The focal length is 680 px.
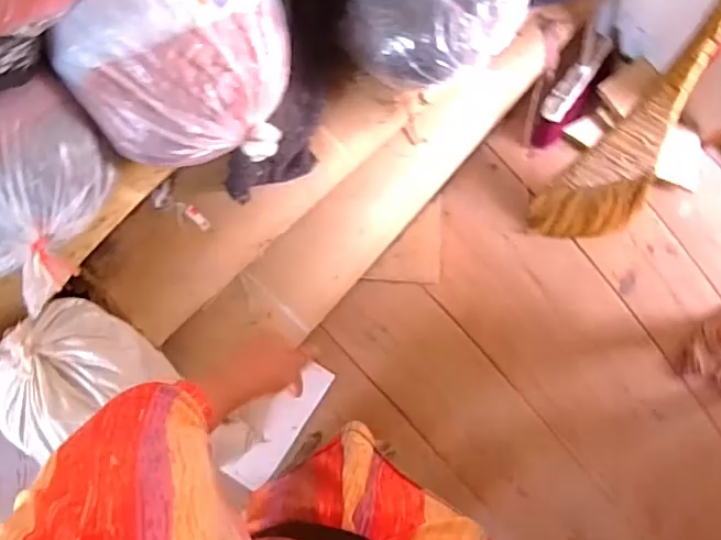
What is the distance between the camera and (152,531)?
205 mm

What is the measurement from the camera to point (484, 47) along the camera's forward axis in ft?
3.220

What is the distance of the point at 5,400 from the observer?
873 millimetres

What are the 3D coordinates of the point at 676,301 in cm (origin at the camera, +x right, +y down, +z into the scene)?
(71.4, 5.6, 140.6)

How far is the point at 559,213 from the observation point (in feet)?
4.655

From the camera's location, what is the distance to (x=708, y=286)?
142.0 centimetres

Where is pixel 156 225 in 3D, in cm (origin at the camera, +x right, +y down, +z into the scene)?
(-34.3, -7.9, 110.8)

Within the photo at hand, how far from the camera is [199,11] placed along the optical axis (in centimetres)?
76.4

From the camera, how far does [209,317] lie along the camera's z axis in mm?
1157

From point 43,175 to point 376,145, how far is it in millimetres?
608

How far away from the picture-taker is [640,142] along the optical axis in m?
1.272

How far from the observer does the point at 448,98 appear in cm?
123.3

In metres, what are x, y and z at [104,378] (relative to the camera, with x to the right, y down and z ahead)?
(-0.366, 0.154, 0.911)
